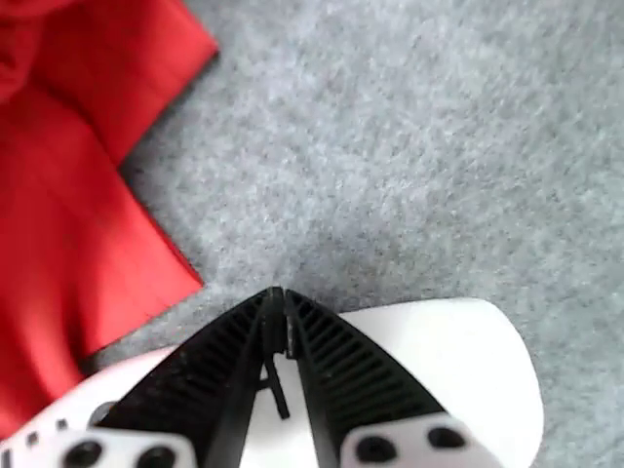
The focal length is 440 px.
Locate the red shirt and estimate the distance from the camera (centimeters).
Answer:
[68,195], 12.8 centimeters

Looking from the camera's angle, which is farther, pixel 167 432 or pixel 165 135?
pixel 165 135

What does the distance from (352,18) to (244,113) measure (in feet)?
0.130

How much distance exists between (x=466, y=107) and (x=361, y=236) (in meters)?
0.050

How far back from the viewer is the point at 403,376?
9.2 centimetres

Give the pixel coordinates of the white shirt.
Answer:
(439, 362)

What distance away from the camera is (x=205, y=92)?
0.126 metres

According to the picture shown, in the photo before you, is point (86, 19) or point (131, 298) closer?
point (86, 19)

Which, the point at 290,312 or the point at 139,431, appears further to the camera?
the point at 290,312

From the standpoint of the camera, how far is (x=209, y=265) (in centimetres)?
14.4

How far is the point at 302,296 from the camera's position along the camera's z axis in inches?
4.91

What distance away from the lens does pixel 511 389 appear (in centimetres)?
14.0

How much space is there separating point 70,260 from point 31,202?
2.0 centimetres

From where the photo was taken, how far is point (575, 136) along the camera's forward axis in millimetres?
139

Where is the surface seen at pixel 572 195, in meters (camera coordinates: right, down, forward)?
(0.089, -0.011, 0.146)

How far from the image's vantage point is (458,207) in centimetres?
14.4

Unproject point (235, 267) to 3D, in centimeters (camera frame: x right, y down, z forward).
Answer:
(-2.1, 1.3, 14.5)

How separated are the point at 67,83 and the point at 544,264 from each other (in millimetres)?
159

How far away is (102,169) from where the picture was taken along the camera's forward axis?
0.127 metres
